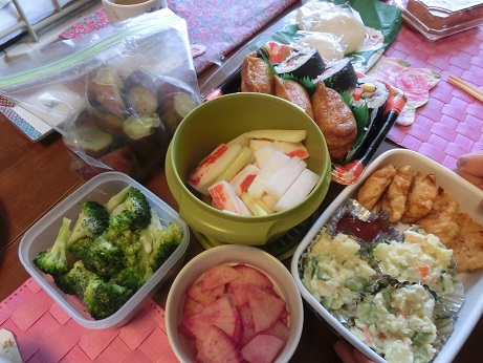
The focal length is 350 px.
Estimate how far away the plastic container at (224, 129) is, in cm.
36.2
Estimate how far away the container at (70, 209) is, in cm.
34.4
